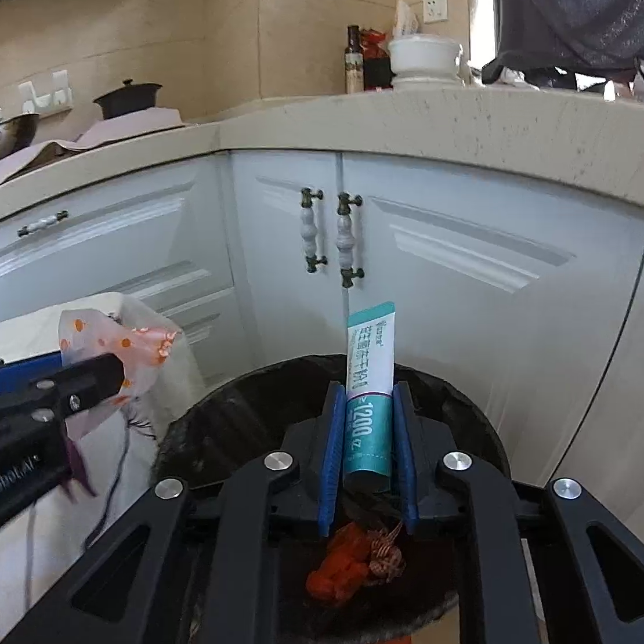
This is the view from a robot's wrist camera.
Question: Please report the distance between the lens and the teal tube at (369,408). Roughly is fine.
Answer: 0.11 m

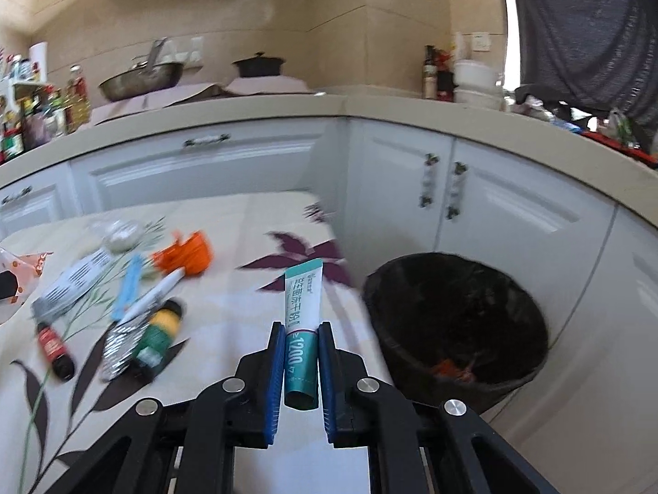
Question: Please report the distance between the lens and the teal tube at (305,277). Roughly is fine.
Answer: 0.15 m

